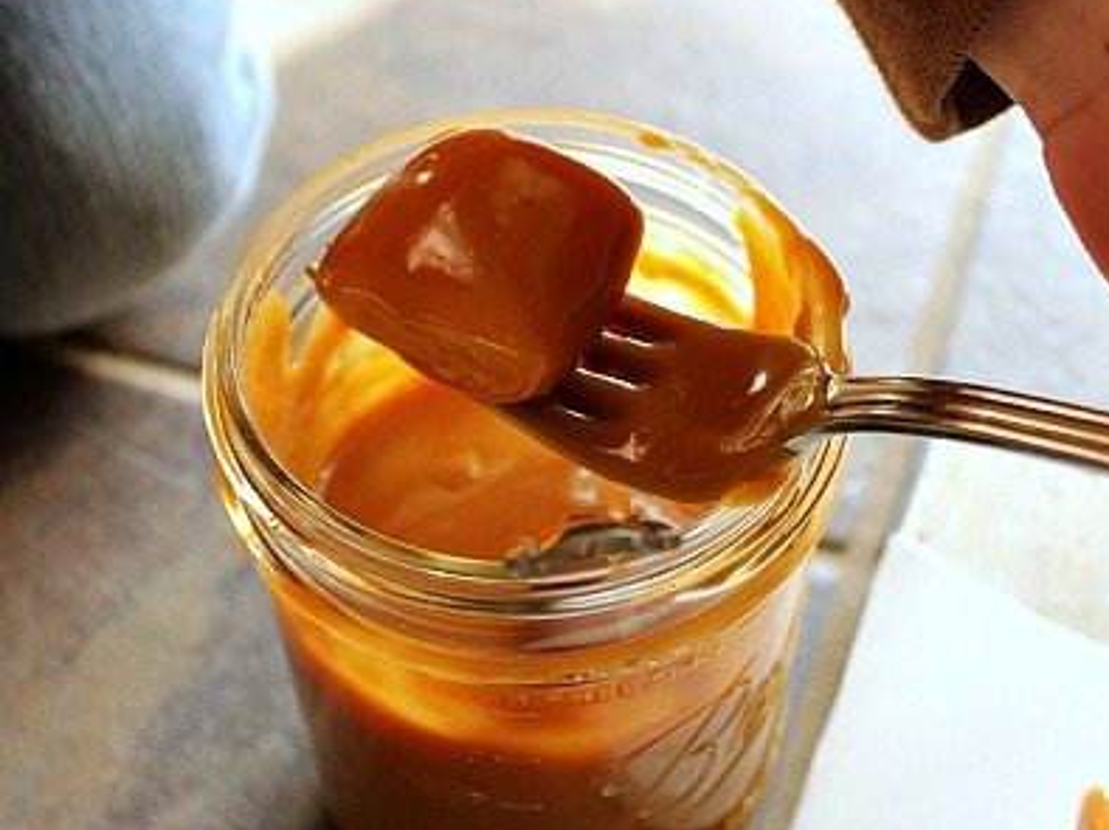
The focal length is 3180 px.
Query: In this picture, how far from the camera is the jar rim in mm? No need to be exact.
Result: ~442 mm
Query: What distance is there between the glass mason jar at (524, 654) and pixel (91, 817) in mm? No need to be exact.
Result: ~115 mm
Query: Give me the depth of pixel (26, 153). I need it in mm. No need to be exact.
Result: ~575 mm
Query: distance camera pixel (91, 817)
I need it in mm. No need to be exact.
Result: ~528 mm
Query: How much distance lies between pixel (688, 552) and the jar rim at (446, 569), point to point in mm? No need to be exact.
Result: ~34 mm
